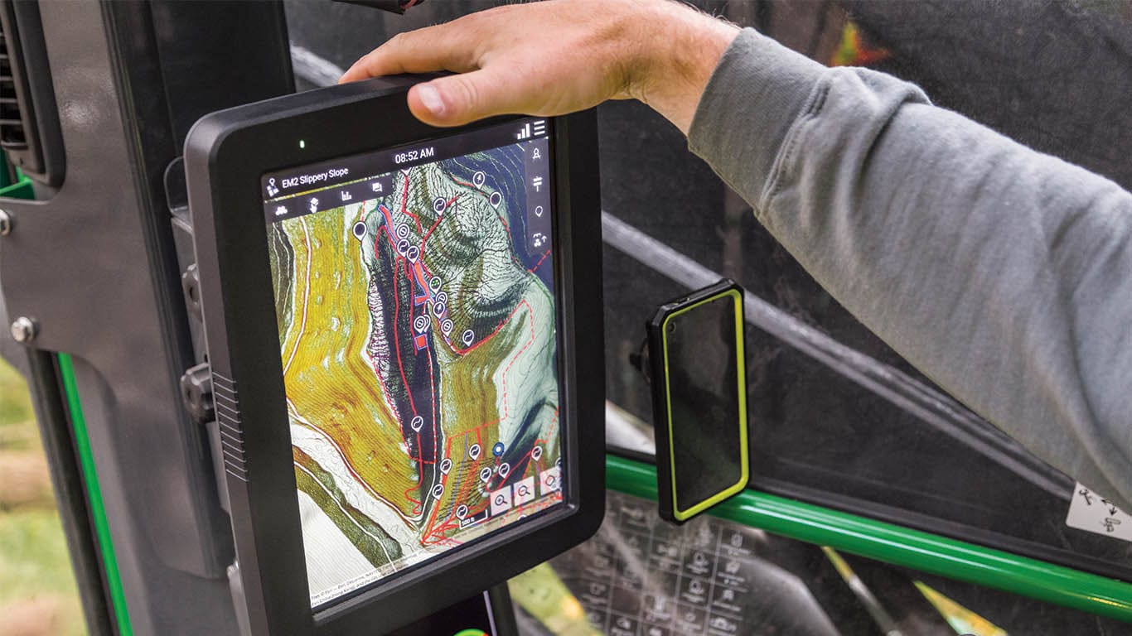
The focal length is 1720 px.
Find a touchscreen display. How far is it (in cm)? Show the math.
Position in the image: (417, 346)
Opposite edges: (393, 574), (433, 139)
Size in pixels = √((433 - 393)² + (574 - 139)²) = 437 px
Actual size ≈ 25.0 cm
Depth = focal length · actual size / size in pixels = 1720 · 25.0 / 437 = 98.4 cm
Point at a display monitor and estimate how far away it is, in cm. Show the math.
Position in the image: (399, 349)
Opposite edges: (389, 83), (403, 621)
Size in pixels = √((403 - 389)² + (621 - 83)²) = 538 px
Actual size ≈ 30.5 cm
Depth = focal length · actual size / size in pixels = 1720 · 30.5 / 538 = 97.5 cm
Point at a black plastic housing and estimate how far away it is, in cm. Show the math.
Position in the image: (262, 376)
Opposite edges: (312, 91), (424, 611)
Size in pixels = √((424 - 312)² + (611 - 91)²) = 532 px
Actual size ≈ 28.5 cm
Depth = focal length · actual size / size in pixels = 1720 · 28.5 / 532 = 92.1 cm
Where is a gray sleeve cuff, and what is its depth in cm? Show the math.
Position in the image: (752, 110)
Opposite edges: (723, 178), (776, 42)
Size in pixels = √((776 - 723)² + (178 - 42)²) = 146 px
Actual size ≈ 7.8 cm
Depth = focal length · actual size / size in pixels = 1720 · 7.8 / 146 = 91.9 cm
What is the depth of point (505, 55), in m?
0.915
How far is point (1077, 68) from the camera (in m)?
1.114
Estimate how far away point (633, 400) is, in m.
1.380
